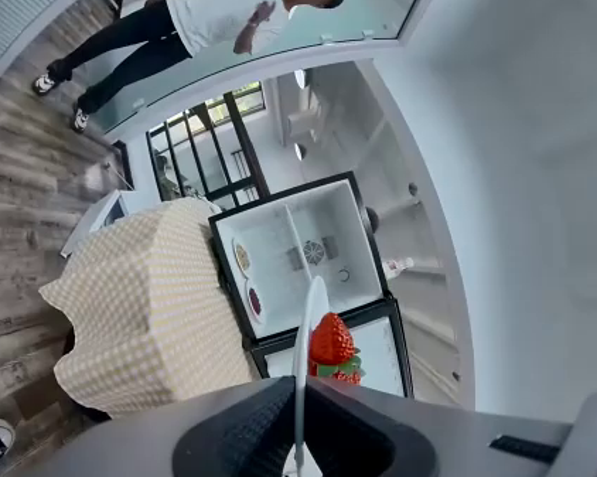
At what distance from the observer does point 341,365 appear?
121mm

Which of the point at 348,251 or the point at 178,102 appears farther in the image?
the point at 178,102

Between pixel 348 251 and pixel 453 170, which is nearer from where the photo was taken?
pixel 348 251

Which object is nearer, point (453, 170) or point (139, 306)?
point (139, 306)

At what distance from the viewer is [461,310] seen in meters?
1.453

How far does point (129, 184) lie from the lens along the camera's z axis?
4.466 ft

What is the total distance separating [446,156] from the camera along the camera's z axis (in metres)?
1.507

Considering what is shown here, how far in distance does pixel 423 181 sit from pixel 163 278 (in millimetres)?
1804

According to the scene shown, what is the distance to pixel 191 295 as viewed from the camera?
44.1 cm

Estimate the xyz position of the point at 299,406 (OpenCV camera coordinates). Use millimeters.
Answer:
(1, 81, 84)

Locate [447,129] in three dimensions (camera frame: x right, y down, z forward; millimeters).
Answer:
(1244, -956, 1541)

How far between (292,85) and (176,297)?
14.925 feet

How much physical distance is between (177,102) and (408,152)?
177.8 centimetres

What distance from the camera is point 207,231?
0.689m

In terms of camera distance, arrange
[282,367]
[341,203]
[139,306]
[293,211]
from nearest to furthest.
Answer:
[139,306] < [282,367] < [341,203] < [293,211]

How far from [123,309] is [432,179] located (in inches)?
72.91

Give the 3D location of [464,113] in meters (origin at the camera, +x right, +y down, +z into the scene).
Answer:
(1.505, -1.193, 1.583)

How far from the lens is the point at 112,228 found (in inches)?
17.22

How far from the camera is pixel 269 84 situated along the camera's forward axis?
375.4 centimetres

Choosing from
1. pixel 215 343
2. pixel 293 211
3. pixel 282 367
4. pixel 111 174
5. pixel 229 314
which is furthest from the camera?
pixel 111 174

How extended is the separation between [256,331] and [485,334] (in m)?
1.947

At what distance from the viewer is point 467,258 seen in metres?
1.419

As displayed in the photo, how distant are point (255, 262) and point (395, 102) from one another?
65.26 inches
